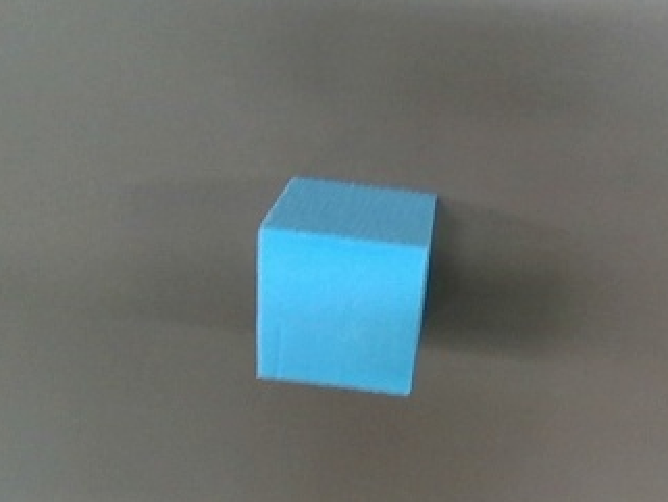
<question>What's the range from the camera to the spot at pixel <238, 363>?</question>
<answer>373 millimeters</answer>
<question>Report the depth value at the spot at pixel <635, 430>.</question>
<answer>355 millimeters</answer>
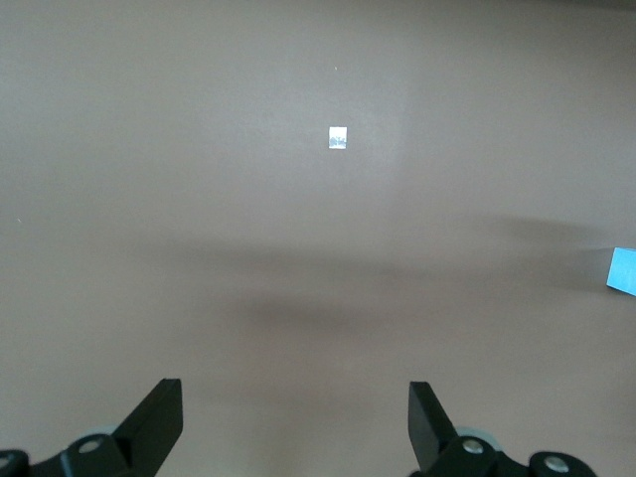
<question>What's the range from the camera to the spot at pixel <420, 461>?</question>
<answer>131 millimeters</answer>
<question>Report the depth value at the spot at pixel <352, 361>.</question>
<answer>612 millimeters</answer>
